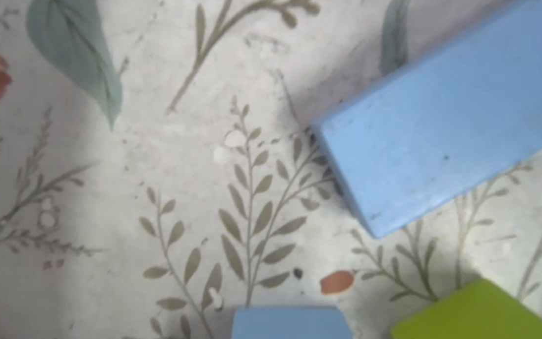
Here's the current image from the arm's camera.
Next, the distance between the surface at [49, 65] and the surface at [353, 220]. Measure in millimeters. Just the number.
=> 84
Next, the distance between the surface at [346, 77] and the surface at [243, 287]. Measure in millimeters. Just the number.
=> 57
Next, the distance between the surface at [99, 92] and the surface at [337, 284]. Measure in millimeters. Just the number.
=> 77
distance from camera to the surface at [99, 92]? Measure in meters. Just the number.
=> 0.081
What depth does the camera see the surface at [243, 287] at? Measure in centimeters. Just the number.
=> 8.8
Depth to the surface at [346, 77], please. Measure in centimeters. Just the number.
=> 8.2
